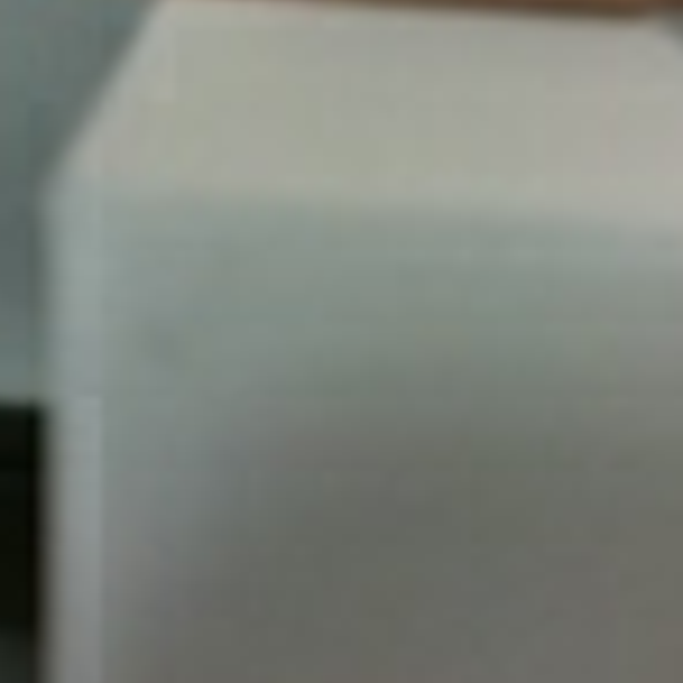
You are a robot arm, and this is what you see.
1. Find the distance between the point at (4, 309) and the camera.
The point at (4, 309) is at a depth of 129mm.
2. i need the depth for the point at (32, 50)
The range from the camera to the point at (32, 50) is 119mm.
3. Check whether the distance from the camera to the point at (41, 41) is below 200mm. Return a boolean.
true
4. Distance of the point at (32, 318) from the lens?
The range from the camera to the point at (32, 318) is 129mm.
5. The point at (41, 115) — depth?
The camera sees the point at (41, 115) at a depth of 122mm.
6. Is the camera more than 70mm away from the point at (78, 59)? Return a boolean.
true
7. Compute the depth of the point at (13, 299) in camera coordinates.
Along the camera's viewing axis, the point at (13, 299) is 129mm out.
